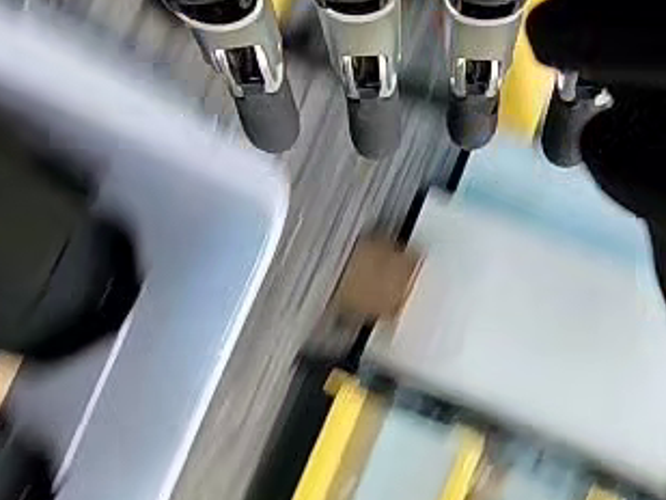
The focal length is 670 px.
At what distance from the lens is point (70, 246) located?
1.464 feet

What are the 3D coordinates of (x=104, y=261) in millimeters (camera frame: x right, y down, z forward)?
(-151, 9, 472)

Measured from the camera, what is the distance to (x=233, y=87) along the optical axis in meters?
0.162

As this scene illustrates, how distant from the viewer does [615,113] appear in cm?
6.5

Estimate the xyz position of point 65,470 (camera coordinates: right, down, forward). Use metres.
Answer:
(-0.190, 0.160, 0.503)

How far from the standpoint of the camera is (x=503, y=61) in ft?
0.518

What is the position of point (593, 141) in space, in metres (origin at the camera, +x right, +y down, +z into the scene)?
(0.027, -0.011, 0.068)

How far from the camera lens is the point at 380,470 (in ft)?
4.675

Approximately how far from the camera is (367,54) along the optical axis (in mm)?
157

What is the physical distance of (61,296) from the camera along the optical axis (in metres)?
0.452

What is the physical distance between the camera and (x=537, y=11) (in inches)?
2.68

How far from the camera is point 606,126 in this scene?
6.6 centimetres
